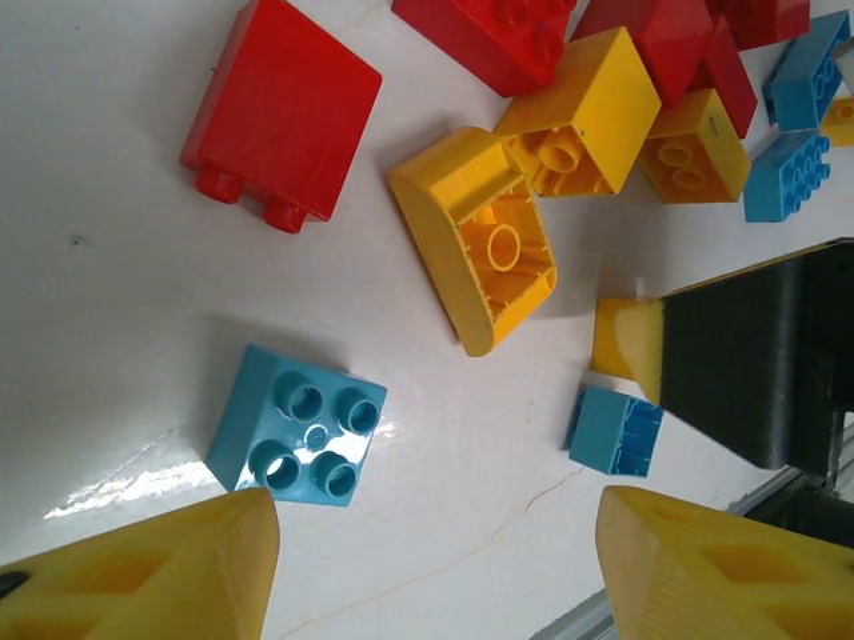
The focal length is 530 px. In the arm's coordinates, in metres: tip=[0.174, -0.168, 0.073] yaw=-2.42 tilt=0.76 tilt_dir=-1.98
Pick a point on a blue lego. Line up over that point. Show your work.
Blue lego: at (296, 444)
Spot straight below the gripper: (325, 448)
Offset right in the image: about -0.007 m
Offset up in the image: about 0.002 m
Image right, in the arm's axes = (cos(yaw), sin(yaw)) = (cos(-2.42), sin(-2.42)) = (-0.751, -0.661)
Image up, in the arm's axes = (-sin(yaw), cos(yaw)) = (0.661, -0.751)
Move = offset right * image right + offset up * image up = -0.007 * (-0.751, -0.661) + 0.002 * (0.661, -0.751) = (0.007, 0.003) m
New position = tip + move = (0.174, -0.168) + (0.007, 0.003) = (0.181, -0.165) m
Length of the move = sqrt(0.007^2 + 0.003^2) = 0.008 m
Lined up before the move (within 0.02 m)? 0.008 < 0.02, so yes
